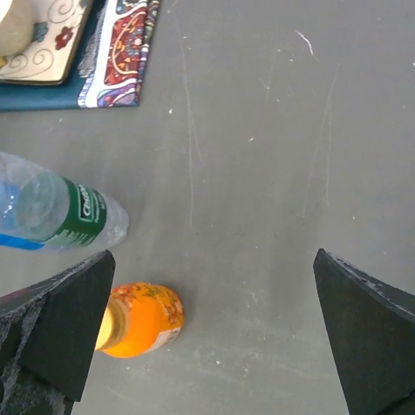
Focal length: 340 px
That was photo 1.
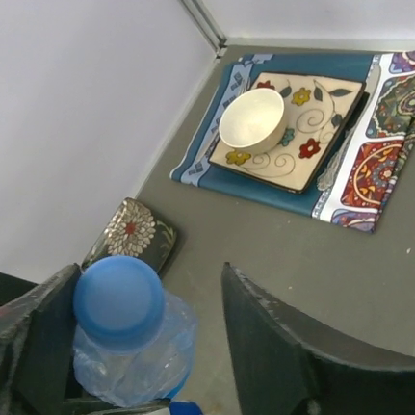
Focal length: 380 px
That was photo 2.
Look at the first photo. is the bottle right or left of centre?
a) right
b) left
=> b
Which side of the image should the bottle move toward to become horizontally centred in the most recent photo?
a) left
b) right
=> b
